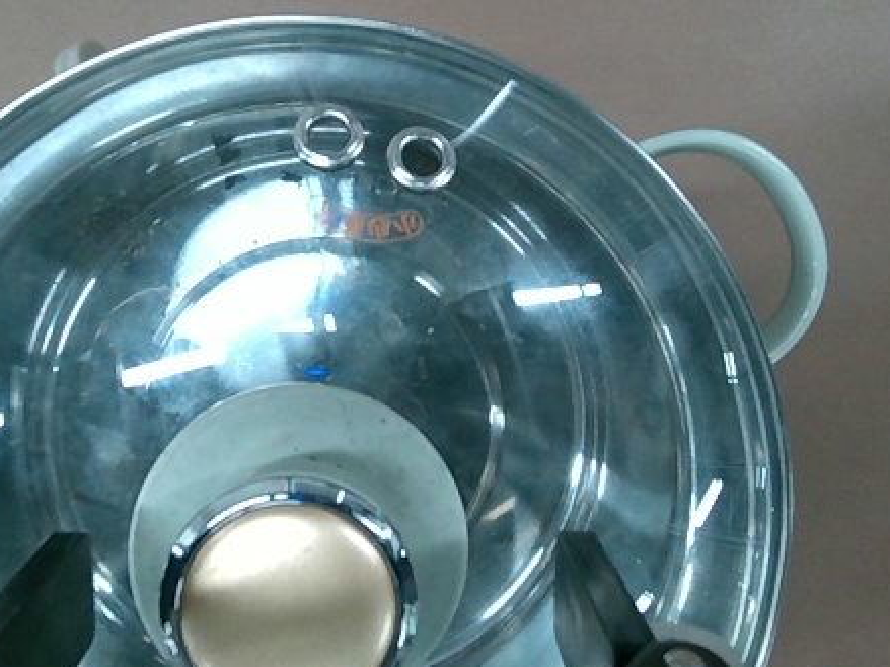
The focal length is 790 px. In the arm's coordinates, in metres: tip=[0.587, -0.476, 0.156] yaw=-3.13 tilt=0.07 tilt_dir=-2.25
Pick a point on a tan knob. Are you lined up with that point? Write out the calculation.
Tan knob: at (290, 599)
Going straight down, the gripper lands at: (325, 549)
Error right in the picture ≈ -0.006 m
Error up in the picture ≈ 0.000 m
Picture right, in the arm's axes = (cos(yaw), sin(yaw)) = (cos(-3.13), sin(-3.13)) = (-1.000, -0.012)
Picture up, in the arm's axes = (-sin(yaw), cos(yaw)) = (0.012, -1.000)
Move = error right × picture right + error up × picture up = -0.006 × (-1.000, -0.012) + 0.000 × (0.012, -1.000) = (0.006, 0.000) m
Goal = tip + move = (0.587, -0.476) + (0.006, 0.000) = (0.593, -0.476) m
Distance to move = √(0.006² + 0.000²) = 0.006 m
Lined up (within 0.02 m)? 0.006 < 0.02, so yes
